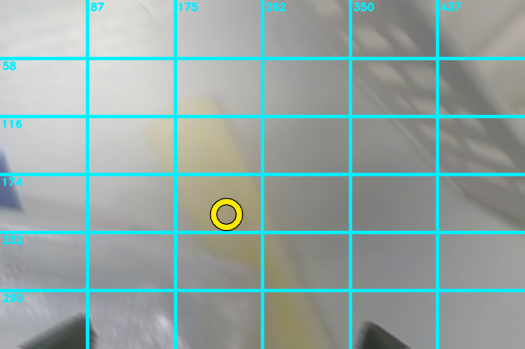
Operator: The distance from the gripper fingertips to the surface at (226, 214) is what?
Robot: 4.8 centimeters
